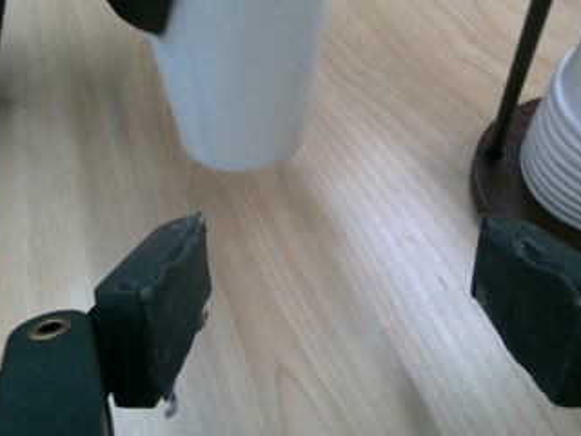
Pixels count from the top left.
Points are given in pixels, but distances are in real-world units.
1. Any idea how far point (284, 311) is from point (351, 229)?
5.2 centimetres
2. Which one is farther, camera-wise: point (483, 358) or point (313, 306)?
Point (313, 306)
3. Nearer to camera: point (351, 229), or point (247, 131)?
Point (247, 131)
